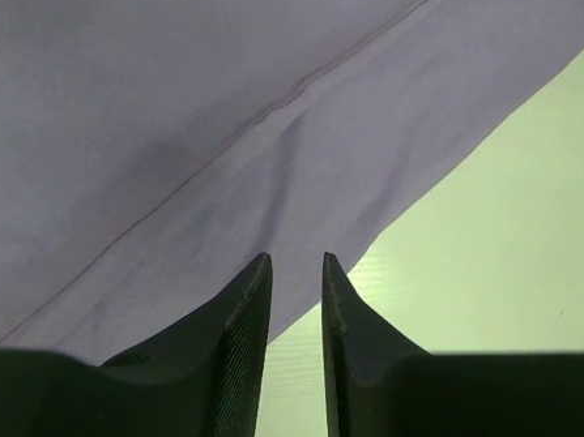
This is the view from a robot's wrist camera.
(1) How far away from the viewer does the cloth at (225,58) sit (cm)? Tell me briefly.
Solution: 23.0 centimeters.
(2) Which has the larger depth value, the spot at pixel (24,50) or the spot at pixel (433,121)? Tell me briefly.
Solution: The spot at pixel (433,121) is the more distant one.
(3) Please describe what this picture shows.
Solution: The picture shows a greyish-purple cloth with a seam lying across a pale greenish surface, with two dark gripper fingers in the foreground.
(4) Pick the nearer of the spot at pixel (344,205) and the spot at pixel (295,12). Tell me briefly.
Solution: Looks like the spot at pixel (295,12).
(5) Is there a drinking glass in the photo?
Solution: No, there is not.
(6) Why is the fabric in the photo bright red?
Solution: The fabric is not bright red; it is a muted greyish purple.
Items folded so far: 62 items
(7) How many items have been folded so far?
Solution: So far, 62 items have been folded.
